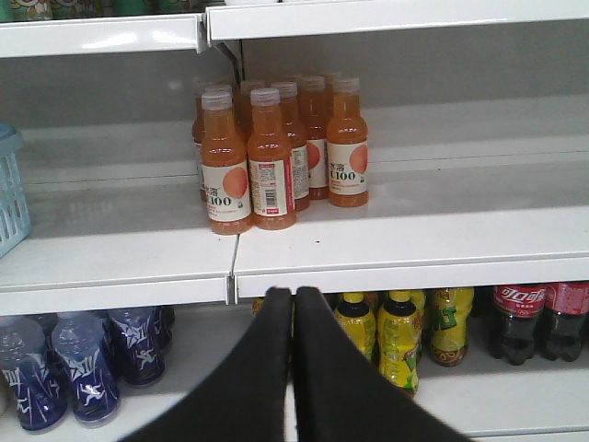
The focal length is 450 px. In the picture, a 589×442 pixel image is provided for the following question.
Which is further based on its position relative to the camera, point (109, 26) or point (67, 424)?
point (67, 424)

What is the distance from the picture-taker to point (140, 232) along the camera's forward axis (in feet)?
2.25

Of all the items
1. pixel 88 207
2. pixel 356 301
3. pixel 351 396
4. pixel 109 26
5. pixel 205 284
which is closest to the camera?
pixel 351 396

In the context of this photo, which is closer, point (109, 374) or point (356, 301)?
point (356, 301)

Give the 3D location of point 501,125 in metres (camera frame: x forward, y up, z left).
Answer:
(0.846, 0.150, -0.387)

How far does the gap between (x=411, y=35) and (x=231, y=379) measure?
804 mm

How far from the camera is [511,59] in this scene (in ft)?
2.62

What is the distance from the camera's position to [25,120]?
2.717ft

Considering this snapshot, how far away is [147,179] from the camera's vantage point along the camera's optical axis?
2.857 feet

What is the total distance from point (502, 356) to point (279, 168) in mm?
527

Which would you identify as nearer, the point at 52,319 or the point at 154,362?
the point at 52,319

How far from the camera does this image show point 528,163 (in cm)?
86.4

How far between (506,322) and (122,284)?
2.020ft

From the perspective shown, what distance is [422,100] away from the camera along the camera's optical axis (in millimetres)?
828

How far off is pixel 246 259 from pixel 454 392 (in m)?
0.43

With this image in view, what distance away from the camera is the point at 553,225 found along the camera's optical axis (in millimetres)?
633

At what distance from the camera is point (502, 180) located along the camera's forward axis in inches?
31.21

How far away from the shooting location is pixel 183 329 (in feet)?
3.09

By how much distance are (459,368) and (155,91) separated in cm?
72.3

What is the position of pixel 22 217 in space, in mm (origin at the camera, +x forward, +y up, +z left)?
(672, -16, 393)

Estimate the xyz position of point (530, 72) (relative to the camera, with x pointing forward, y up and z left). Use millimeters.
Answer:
(809, 238, -422)

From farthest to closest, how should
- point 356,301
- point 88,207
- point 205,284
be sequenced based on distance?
point 88,207
point 356,301
point 205,284
